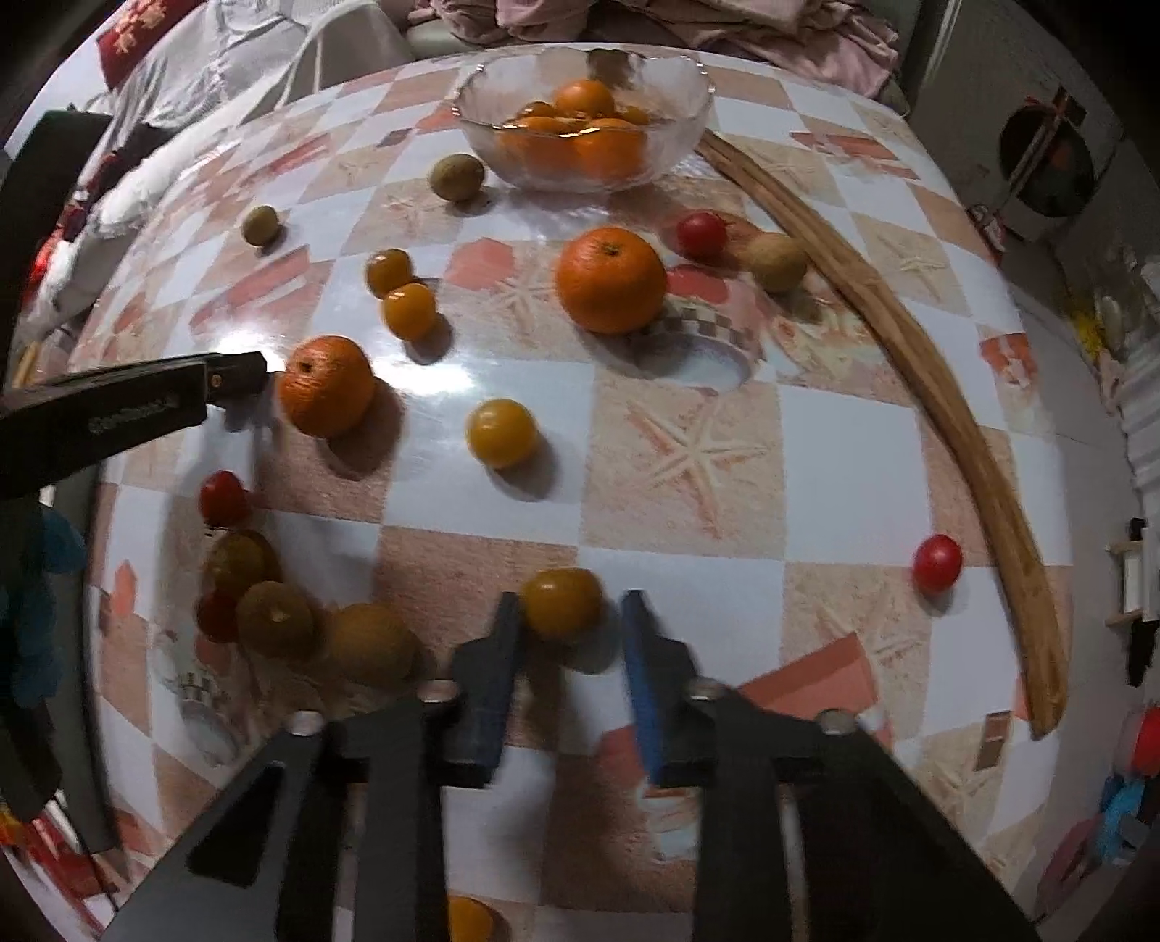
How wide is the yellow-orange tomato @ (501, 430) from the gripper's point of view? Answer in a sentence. A grasp on the yellow-orange tomato @ (501, 430) requires a jaw opening of about 2.1 cm.
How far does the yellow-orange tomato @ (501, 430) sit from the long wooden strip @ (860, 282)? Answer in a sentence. In the real scene, the long wooden strip @ (860, 282) and the yellow-orange tomato @ (501, 430) are separated by 16.0 cm, point to point.
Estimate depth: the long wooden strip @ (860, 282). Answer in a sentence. The depth at the long wooden strip @ (860, 282) is 14.3 cm.
